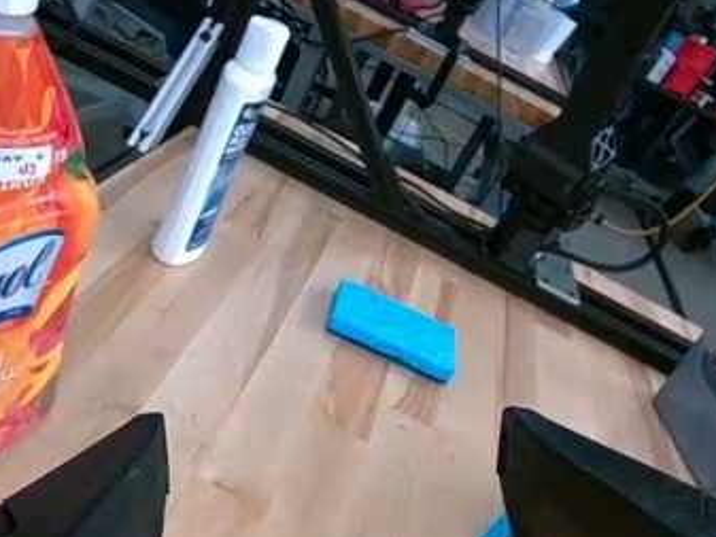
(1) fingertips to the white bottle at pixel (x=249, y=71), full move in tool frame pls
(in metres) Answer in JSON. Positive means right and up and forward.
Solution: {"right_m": -0.031, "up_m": 0.057, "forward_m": 0.377}
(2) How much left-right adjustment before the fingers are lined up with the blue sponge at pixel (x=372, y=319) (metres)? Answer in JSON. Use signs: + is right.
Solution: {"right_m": 0.060}
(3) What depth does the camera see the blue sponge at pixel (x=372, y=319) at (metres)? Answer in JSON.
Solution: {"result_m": 0.539}
